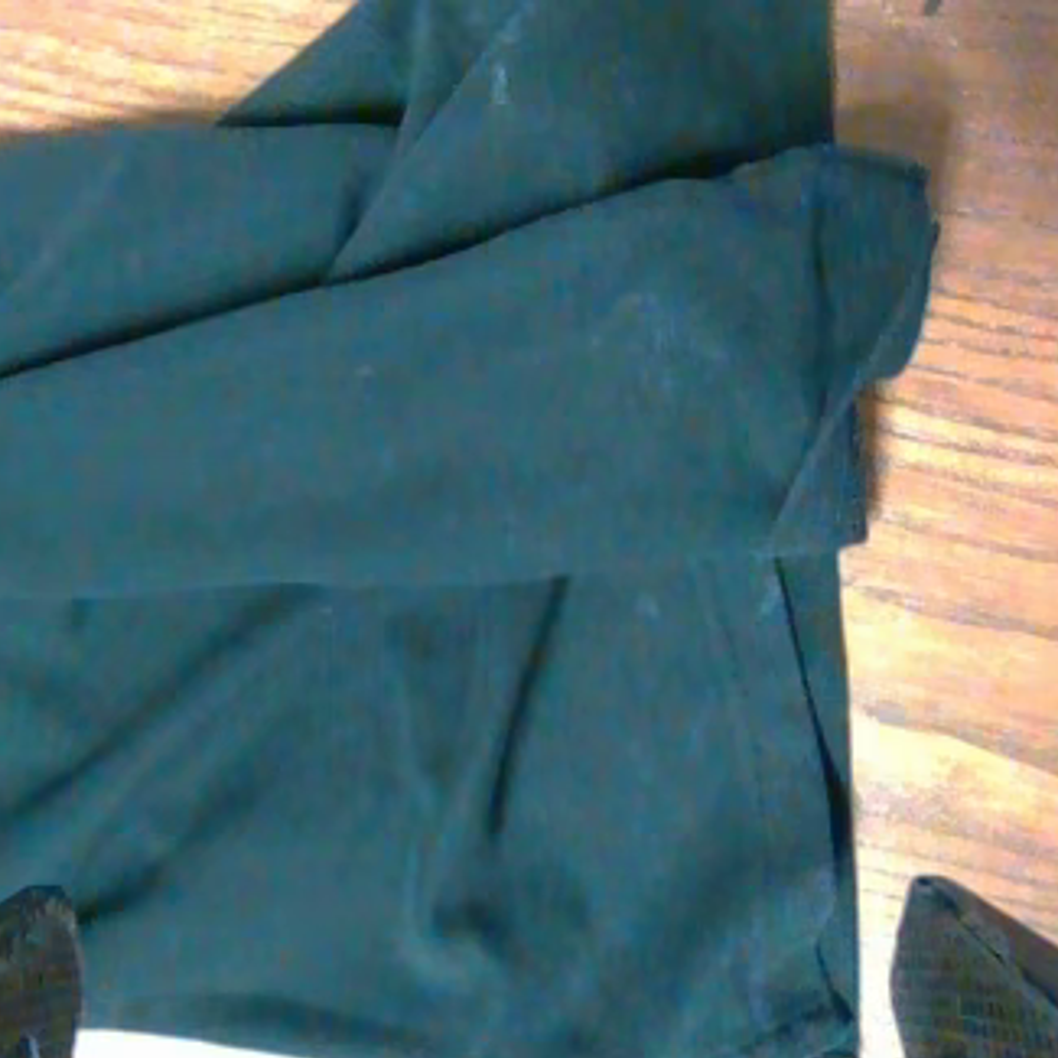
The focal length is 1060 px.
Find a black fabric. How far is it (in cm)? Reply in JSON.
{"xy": [157, 519], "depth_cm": 26.6}
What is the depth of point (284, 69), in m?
0.248
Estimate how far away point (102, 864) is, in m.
0.285
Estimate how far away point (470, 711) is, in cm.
25.7
